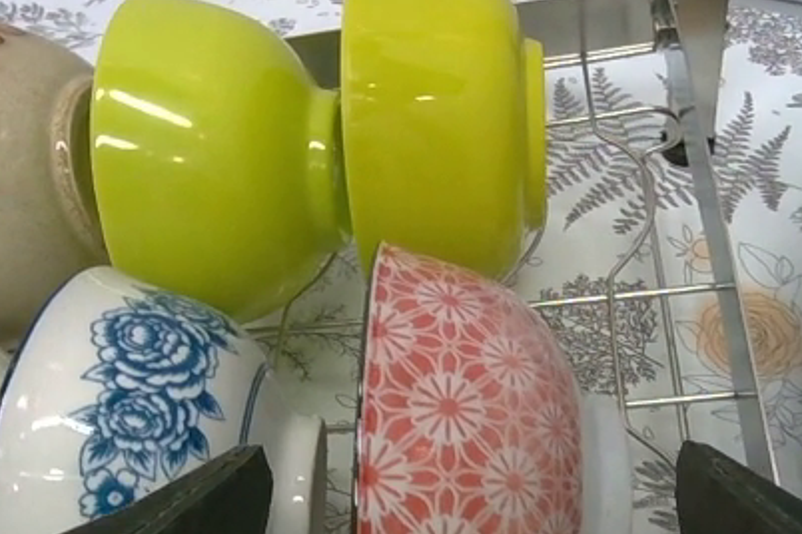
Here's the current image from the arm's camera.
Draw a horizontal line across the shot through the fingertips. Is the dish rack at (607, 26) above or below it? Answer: above
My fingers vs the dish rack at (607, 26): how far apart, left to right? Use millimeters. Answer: 51 mm to the right
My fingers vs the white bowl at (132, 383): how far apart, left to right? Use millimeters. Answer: 69 mm to the left
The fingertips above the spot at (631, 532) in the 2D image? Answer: yes
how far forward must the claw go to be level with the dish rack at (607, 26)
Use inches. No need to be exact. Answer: 9 in
